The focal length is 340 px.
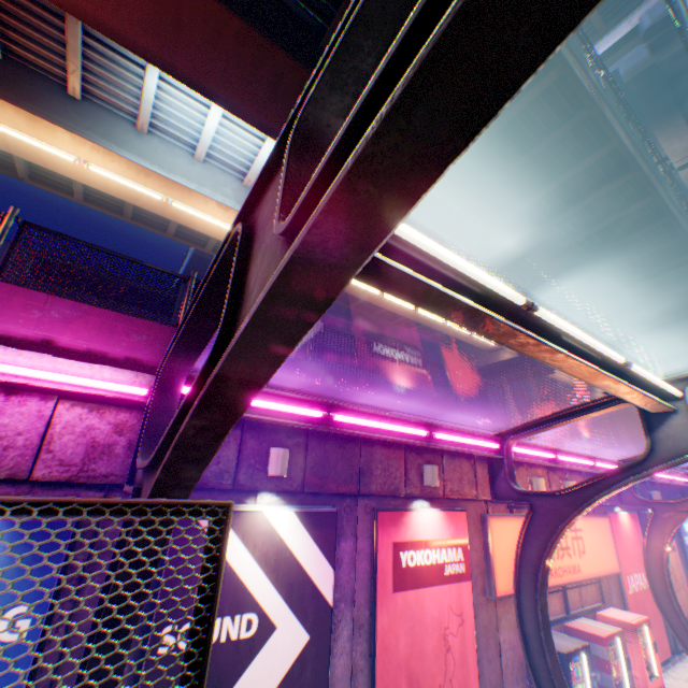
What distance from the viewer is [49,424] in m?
4.24

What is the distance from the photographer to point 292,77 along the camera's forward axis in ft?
26.9

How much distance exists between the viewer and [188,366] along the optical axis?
3.99m

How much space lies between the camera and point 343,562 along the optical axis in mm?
5926

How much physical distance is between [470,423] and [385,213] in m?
8.86

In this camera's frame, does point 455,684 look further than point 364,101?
Yes

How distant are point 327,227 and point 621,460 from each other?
1470cm

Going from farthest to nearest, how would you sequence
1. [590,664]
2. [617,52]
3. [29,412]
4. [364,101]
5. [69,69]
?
[617,52], [69,69], [590,664], [29,412], [364,101]

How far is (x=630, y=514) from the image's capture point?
1292 cm

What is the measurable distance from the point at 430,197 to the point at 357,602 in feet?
36.2

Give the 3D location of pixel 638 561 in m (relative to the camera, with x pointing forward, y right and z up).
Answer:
(12.17, 10.40, -7.70)

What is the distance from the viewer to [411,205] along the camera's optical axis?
1.23 meters

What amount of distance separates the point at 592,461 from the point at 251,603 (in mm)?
10316

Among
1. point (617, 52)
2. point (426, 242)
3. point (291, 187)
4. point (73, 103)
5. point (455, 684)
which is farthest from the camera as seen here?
point (617, 52)

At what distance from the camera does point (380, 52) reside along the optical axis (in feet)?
5.16

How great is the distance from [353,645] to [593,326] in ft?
63.7

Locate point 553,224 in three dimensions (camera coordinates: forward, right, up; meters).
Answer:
(13.89, 8.44, 4.84)

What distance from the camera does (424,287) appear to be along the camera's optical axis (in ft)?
8.57

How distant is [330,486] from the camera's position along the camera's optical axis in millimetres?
6160

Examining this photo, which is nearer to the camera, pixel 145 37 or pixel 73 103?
pixel 145 37

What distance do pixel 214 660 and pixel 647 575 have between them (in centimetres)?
1278

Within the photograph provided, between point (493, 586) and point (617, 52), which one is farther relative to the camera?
point (617, 52)

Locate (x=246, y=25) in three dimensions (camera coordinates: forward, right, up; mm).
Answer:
(7309, -2067, 6772)
